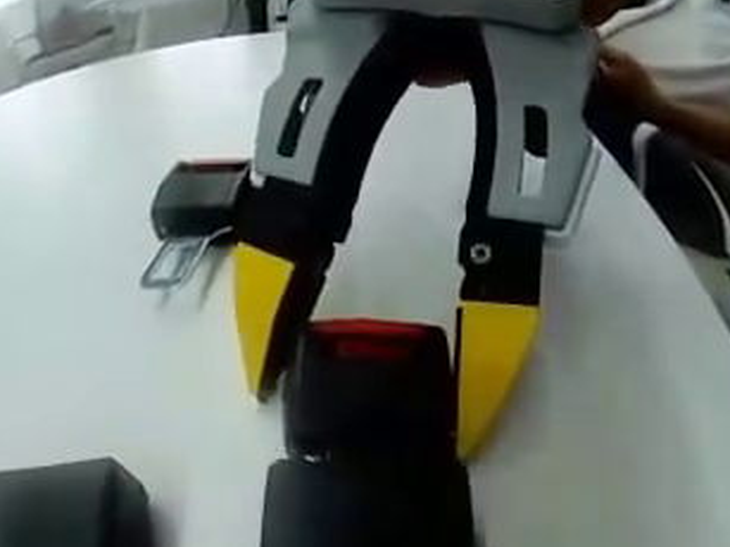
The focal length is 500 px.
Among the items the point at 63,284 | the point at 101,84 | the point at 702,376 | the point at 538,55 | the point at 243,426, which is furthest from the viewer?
the point at 101,84

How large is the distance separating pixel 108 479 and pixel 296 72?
13.2 centimetres

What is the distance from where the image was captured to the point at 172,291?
206 mm

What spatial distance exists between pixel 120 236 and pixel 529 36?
0.209 meters

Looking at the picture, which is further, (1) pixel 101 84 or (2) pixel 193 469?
(1) pixel 101 84

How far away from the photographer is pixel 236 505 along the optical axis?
0.133 meters

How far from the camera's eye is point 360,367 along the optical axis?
0.144 meters

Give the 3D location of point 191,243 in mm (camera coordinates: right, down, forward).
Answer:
(-80, -17, 226)

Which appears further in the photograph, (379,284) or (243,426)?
(379,284)

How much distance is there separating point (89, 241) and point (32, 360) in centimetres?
8.3

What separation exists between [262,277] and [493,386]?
77 mm

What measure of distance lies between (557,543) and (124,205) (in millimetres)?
268

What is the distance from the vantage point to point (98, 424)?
0.505ft

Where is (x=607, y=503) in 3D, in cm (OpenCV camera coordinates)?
(7.8, 6.8, 13.5)

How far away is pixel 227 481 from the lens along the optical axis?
0.456 ft

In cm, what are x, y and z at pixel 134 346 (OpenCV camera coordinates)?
(-9.0, 2.5, 18.2)

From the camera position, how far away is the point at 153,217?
0.743 ft

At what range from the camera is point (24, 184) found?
0.309 meters

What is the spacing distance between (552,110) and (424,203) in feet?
0.427

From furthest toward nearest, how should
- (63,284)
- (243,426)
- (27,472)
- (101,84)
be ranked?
(101,84) → (63,284) → (243,426) → (27,472)

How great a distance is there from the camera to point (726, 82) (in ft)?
2.076

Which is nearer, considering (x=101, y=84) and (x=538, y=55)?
(x=538, y=55)

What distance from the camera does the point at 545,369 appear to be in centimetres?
17.7
